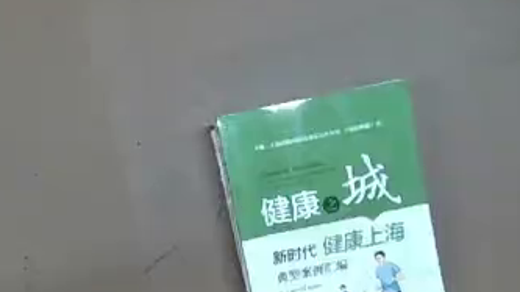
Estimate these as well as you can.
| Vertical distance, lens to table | 58.5 centimetres. |
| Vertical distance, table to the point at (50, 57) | 0.0 centimetres. |
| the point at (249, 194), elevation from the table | 4.4 centimetres. |
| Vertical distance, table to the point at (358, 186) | 4.3 centimetres. |
